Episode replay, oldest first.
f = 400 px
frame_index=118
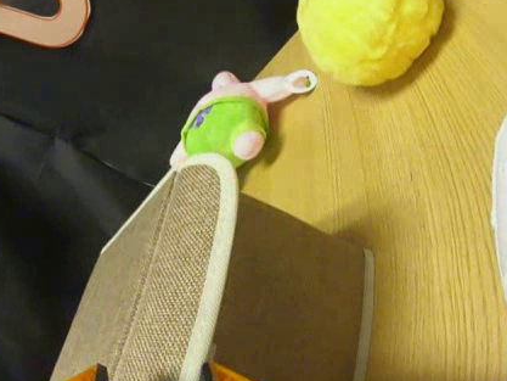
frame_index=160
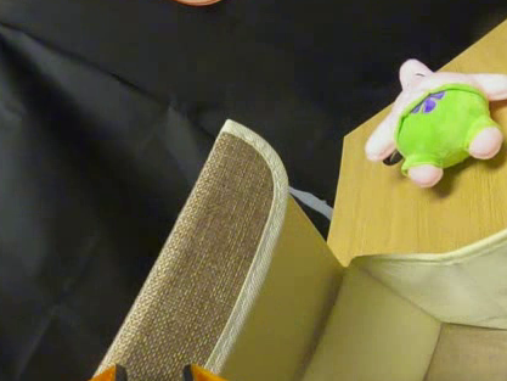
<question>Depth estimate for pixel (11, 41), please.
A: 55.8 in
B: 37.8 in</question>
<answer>B</answer>
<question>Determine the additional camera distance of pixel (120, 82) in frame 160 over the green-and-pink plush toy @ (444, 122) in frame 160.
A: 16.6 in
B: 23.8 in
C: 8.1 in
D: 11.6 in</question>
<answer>B</answer>
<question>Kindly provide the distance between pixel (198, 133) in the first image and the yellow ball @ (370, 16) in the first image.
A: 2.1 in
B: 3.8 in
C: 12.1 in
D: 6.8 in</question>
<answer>C</answer>
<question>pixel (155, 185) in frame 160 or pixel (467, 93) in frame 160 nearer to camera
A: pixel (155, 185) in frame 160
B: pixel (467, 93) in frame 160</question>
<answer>B</answer>
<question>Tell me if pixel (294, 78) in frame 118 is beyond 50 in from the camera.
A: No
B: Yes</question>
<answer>A</answer>
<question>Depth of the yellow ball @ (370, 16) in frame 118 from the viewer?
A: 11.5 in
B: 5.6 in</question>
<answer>A</answer>
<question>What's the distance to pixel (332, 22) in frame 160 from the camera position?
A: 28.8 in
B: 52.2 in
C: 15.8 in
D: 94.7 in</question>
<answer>A</answer>
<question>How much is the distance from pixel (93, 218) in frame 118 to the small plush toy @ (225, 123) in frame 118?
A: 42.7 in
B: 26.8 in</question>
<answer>B</answer>
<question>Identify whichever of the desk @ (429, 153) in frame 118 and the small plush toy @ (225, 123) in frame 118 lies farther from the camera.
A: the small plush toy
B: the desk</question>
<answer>A</answer>
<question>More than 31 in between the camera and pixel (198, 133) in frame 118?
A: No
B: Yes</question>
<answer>A</answer>
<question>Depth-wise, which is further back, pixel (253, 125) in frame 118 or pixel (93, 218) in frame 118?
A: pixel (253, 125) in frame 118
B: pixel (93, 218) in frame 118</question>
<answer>B</answer>
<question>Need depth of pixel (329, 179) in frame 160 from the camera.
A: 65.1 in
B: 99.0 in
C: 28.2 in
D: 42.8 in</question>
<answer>D</answer>
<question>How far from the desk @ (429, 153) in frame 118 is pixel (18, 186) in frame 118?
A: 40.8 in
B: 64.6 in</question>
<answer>A</answer>
